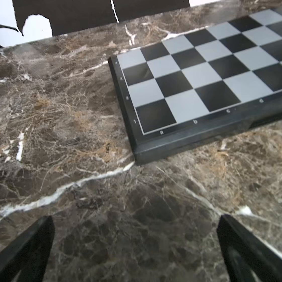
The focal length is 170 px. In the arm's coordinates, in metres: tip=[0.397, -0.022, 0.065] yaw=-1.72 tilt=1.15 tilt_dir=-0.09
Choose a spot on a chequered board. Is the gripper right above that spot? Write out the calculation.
Chequered board: pixel (235, 68)
Where the gripper would land: (141, 236)
Gap right in the image ≈ 0.110 m
Gap up in the image ≈ 0.138 m
Image right, in the arm's axes = (cos(yaw), sin(yaw)) = (cos(-1.72), sin(-1.72)) = (-0.149, -0.989)
Image up, in the arm's axes = (-sin(yaw), cos(yaw)) = (0.989, -0.149)
Move = gap right · image right + gap up · image up = 0.110 · (-0.149, -0.989) + 0.138 · (0.989, -0.149) = (0.120, -0.129) m
New position = tip + move = (0.397, -0.022) + (0.120, -0.129) = (0.517, -0.151) m
Length of the move = √(0.120² + (-0.129)²) = 0.176 m
Lined up (within 0.02 m)? 0.176 ≥ 0.02, so no
